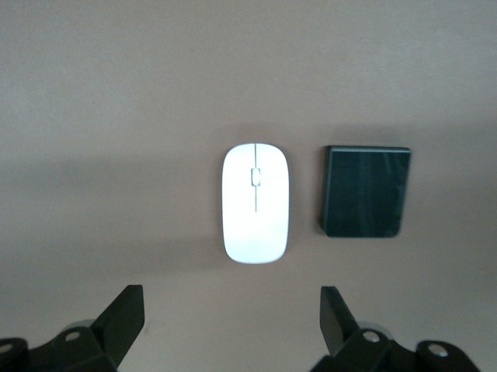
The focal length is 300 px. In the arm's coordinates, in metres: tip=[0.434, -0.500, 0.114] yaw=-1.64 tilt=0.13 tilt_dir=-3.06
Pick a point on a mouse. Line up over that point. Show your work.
Mouse: pixel (255, 204)
Spot straight below the gripper: (236, 235)
Gap right in the picture: about 0.017 m
Gap up in the picture: about 0.028 m
Picture right, in the arm's axes = (cos(yaw), sin(yaw)) = (cos(-1.64), sin(-1.64)) = (-0.069, -0.998)
Picture up, in the arm's axes = (-sin(yaw), cos(yaw)) = (0.998, -0.069)
Move = gap right * picture right + gap up * picture up = 0.017 * (-0.069, -0.998) + 0.028 * (0.998, -0.069) = (0.027, -0.019) m
Goal = tip + move = (0.434, -0.500) + (0.027, -0.019) = (0.461, -0.519) m
Distance to move = sqrt(0.027^2 + (-0.019)^2) = 0.033 m
Lined up already (within 0.02 m)? 0.033 >= 0.02, so no
